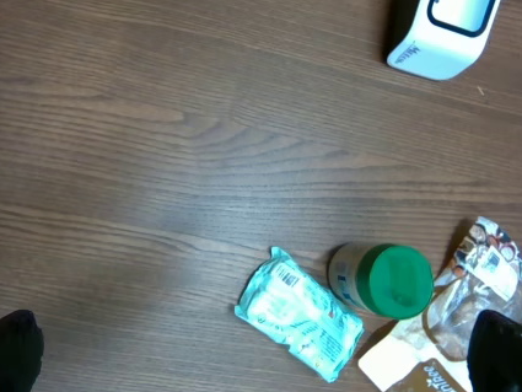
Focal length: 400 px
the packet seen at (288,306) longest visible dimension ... 12.1 centimetres
